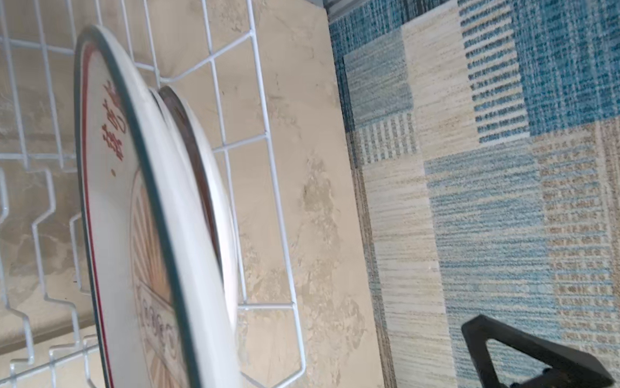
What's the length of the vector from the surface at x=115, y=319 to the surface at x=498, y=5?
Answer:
Close to 627 millimetres.
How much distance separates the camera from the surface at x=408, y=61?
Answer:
It's 664 millimetres away.
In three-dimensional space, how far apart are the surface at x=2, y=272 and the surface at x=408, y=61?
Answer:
The distance is about 633 millimetres.
